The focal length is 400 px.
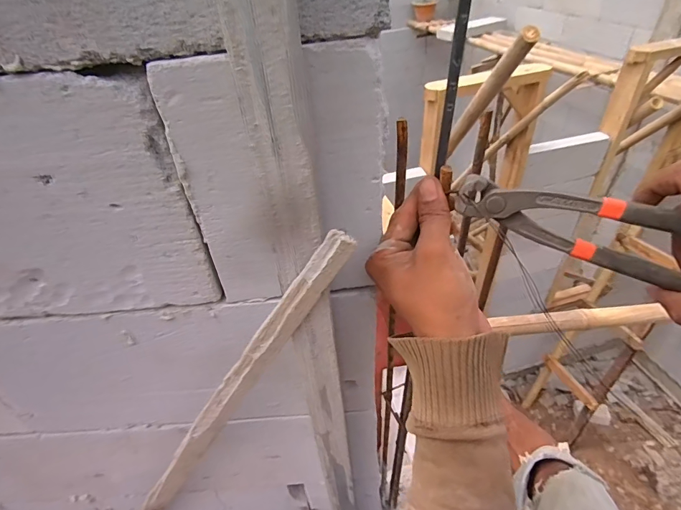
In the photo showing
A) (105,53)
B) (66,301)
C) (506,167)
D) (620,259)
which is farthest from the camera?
(506,167)

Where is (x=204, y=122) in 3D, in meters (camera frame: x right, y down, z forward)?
(-0.087, -0.084, 0.248)

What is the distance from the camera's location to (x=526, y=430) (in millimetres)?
847

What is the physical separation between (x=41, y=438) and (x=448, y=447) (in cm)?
49.8

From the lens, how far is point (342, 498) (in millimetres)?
560

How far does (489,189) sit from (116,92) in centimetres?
25.3

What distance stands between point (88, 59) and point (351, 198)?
0.184 m

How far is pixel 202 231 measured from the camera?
303 millimetres

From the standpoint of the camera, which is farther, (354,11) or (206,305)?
(206,305)

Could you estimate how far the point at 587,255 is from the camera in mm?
293

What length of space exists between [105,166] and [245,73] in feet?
0.442

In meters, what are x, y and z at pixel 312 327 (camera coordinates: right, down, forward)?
(-0.024, 0.059, 0.324)

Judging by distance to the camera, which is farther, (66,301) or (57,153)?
(66,301)

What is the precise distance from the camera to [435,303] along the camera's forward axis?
271 millimetres

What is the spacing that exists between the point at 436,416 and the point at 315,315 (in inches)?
4.39

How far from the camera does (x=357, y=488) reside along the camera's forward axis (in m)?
0.608

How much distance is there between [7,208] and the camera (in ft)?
0.893

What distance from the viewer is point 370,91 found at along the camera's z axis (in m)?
0.247

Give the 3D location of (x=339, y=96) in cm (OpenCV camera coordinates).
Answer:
(-0.1, -9.8, 24.7)

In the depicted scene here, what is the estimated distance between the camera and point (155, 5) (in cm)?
20.8

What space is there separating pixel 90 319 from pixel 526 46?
1.283 meters

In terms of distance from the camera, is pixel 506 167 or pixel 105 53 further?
pixel 506 167

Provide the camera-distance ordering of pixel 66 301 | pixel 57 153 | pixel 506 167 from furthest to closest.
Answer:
pixel 506 167
pixel 66 301
pixel 57 153
